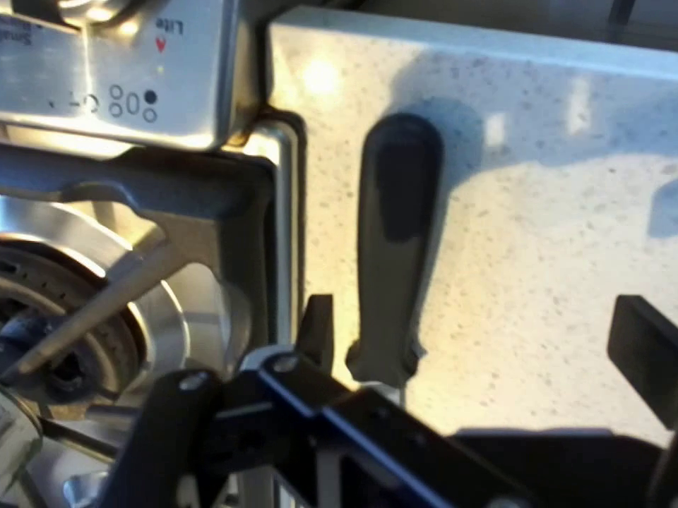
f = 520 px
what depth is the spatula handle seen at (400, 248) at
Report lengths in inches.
About 7.5 in from the camera.
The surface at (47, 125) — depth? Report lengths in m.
0.175 m.
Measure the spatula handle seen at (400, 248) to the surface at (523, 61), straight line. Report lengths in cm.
~7.5 cm
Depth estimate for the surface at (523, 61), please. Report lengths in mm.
Depth: 161 mm.
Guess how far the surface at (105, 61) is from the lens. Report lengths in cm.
The surface at (105, 61) sits about 16.5 cm away.
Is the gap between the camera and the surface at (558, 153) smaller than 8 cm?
Nope.
